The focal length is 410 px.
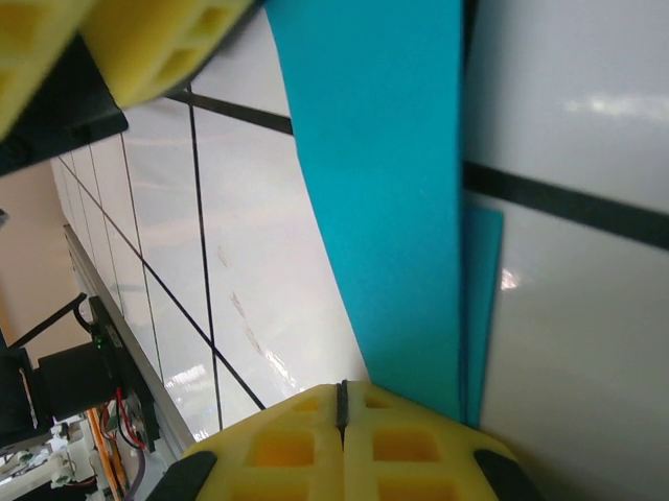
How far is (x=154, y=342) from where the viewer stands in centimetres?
27.7

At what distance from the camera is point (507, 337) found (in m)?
0.062

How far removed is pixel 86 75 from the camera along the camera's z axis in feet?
0.261

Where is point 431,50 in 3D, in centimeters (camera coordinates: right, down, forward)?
(1.4, -2.9, 5.8)

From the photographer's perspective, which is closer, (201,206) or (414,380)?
(414,380)

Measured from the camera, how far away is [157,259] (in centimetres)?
21.8

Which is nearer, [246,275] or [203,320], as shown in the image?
[246,275]

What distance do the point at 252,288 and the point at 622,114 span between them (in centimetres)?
10.6

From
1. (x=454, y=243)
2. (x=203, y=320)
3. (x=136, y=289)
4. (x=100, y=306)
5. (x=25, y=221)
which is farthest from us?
(x=25, y=221)

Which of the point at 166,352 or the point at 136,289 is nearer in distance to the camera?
the point at 166,352

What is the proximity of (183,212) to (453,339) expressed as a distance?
0.424 ft

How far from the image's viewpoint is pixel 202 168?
0.139m

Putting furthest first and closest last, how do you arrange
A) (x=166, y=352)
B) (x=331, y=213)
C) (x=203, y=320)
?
(x=166, y=352), (x=203, y=320), (x=331, y=213)

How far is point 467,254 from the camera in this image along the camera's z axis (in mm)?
64

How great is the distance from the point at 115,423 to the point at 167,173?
0.343m

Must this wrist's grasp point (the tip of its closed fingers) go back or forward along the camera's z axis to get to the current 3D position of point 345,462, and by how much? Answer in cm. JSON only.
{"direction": "back", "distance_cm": 3.3}

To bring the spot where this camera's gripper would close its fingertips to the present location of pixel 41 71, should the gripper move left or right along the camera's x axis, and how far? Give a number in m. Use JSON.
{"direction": "left", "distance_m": 0.039}

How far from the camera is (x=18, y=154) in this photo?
0.084 meters

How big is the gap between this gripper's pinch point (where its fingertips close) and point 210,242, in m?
0.083

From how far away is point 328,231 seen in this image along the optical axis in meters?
0.088

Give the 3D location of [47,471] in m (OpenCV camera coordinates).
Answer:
(-0.824, 0.622, 1.175)

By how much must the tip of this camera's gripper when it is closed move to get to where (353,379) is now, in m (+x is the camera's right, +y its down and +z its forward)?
(0.003, -0.005, 0.005)

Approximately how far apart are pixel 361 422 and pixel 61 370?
1.306ft

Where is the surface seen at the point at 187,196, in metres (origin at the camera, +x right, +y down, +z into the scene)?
(-0.056, -0.022, 0.157)

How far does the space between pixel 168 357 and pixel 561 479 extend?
0.778ft

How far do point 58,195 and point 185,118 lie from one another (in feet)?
1.844

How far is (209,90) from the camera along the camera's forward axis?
120 mm
